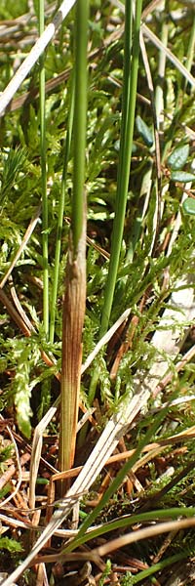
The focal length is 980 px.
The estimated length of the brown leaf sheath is 0.052 m.
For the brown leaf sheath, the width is 0.003 m.
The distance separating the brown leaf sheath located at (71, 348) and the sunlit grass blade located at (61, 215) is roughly 0.039 m.
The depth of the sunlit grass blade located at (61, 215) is 0.223 m.
